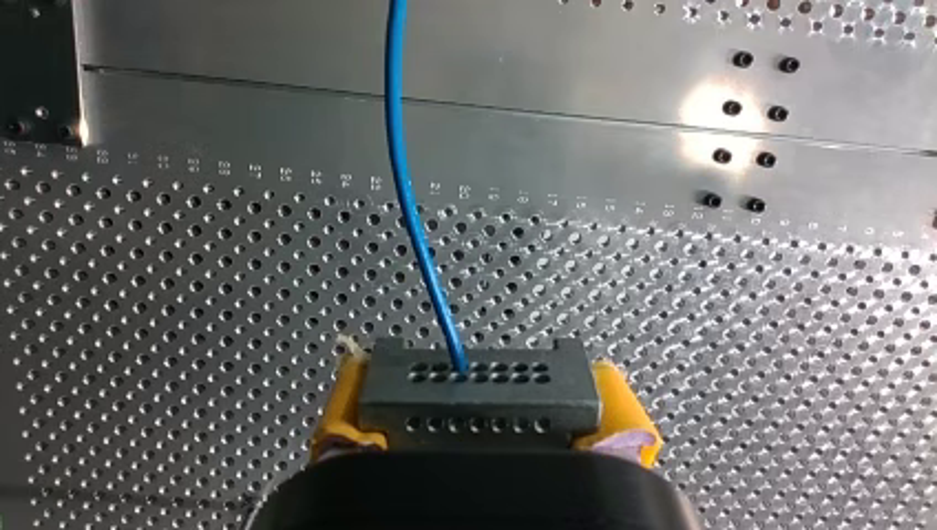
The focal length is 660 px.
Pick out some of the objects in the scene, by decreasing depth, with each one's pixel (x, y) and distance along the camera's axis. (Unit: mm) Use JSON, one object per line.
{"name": "black screw", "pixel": [776, 113], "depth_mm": 428}
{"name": "black screw", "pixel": [16, 126], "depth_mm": 426}
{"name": "black screw", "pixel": [741, 58], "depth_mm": 417}
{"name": "black metal plate", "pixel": [38, 58], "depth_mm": 414}

